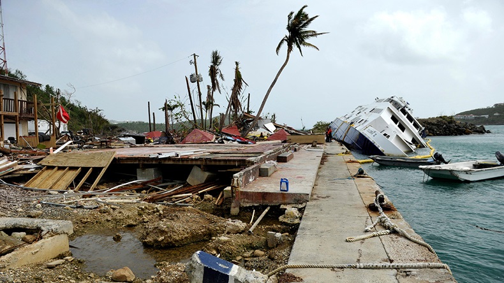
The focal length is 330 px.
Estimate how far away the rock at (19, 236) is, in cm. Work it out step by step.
Endpoints: (11, 235), (26, 235)
True span: about 21.8 cm
Span in pixels = 26 - 11 = 15 px
Distance from the camera = focal length * true span / span in pixels = 330 * 21.8 / 15 = 479.6 cm
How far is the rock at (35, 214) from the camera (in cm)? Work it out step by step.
Endpoints: (27, 213), (42, 214)
True span: about 27.4 cm
Span in pixels = sqrt((42 - 27)^2 + (214 - 213)^2) = 15 px
Distance from the camera = focal length * true span / span in pixels = 330 * 27.4 / 15 = 602.8 cm
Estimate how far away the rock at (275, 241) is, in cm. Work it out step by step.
Endpoints: (272, 231), (272, 248)
True span: about 24.2 cm
Span in pixels = 248 - 231 = 17 px
Distance from the camera = focal length * true span / span in pixels = 330 * 24.2 / 17 = 469.8 cm
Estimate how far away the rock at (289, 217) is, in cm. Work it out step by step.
Endpoints: (278, 217), (301, 217)
True span: about 38.1 cm
Span in pixels = 301 - 278 = 23 px
Distance from the camera = focal length * true span / span in pixels = 330 * 38.1 / 23 = 546.7 cm
